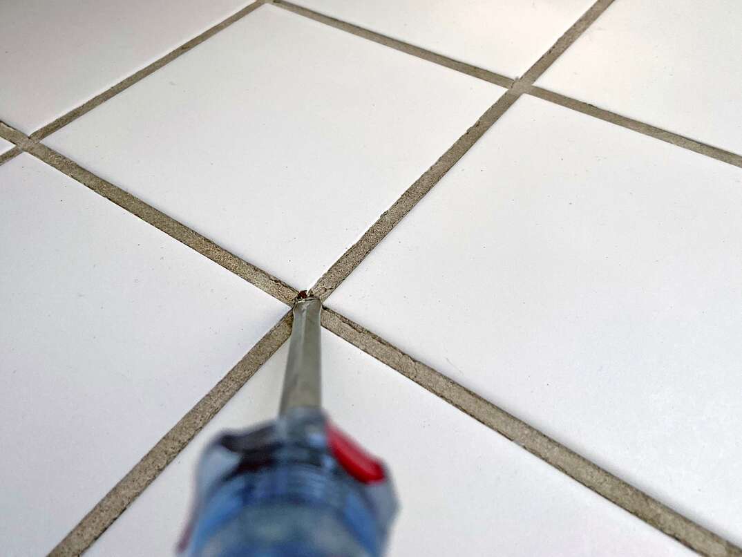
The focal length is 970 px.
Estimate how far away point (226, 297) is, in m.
0.283
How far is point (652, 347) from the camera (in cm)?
27.1
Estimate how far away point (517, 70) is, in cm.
35.9
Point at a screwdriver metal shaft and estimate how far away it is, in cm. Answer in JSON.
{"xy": [304, 359], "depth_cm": 24.6}
